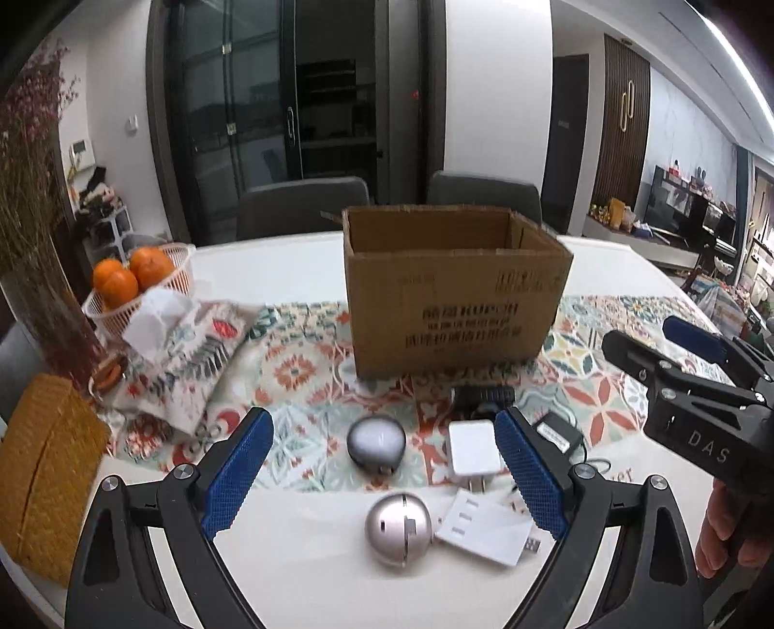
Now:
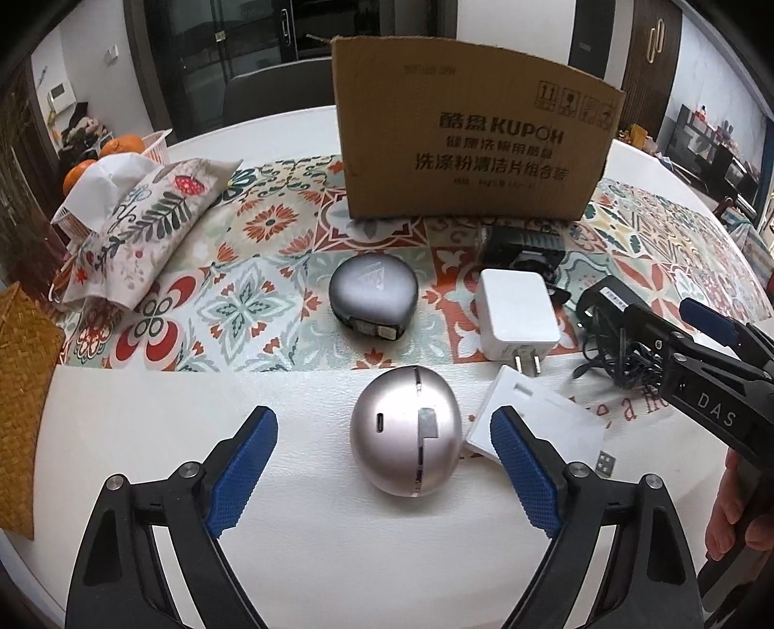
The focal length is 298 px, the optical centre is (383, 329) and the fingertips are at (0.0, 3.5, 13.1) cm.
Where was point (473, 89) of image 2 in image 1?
[447, 290]
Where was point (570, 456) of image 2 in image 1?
[502, 544]
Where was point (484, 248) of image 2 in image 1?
[454, 402]
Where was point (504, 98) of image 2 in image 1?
[470, 290]
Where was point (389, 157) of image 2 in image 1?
[386, 341]
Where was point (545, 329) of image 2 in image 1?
[491, 461]
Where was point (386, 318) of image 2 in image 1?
[385, 461]
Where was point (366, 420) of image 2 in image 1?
[374, 525]
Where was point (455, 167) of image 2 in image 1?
[434, 342]
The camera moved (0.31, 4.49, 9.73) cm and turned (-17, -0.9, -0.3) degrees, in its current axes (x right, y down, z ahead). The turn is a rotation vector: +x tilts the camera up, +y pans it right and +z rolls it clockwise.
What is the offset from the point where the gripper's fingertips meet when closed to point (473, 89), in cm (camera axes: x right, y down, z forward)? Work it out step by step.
Match in image 1: (447, 290)
Lens distortion: too large to triangulate
Depth: about 13.8 cm
Right of the camera: about 5.7 cm
Down from the camera: about -15.3 cm
Offset = (right, down, depth) - fingertips = (5.7, -15.3, 13.8) - (0.0, 3.5, 13.1) = (5.7, -18.8, 0.7) cm
Would the fingertips close on that exact spot? no
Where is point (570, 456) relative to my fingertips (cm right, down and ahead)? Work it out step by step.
Match in image 1: (502, 544)
Lens distortion: large, but it has little effect on this depth
With the camera's turn undone = (502, 544) rotated by (17, 0.9, 0.3) degrees = (489, 432)
Parallax in x = 489 - 570 = -81 px
Pixels from centre = 489 - 383 = 106 px
Depth = (focal length * move right - pixels from centre * move ahead) / parallax = (298 * 0.31 - 106 * 9.73) / (-81) = (92.38 - 1031.38) / (-81) = -939 / (-81) = 11.6 cm
Right of the camera: about 9.2 cm
Down from the camera: about 6.3 cm
Offset = (right, down, depth) - fingertips = (9.2, 6.3, 11.6) - (0.0, 3.5, 13.1) = (9.2, 2.8, -1.5) cm
Would the fingertips close on that exact spot? no
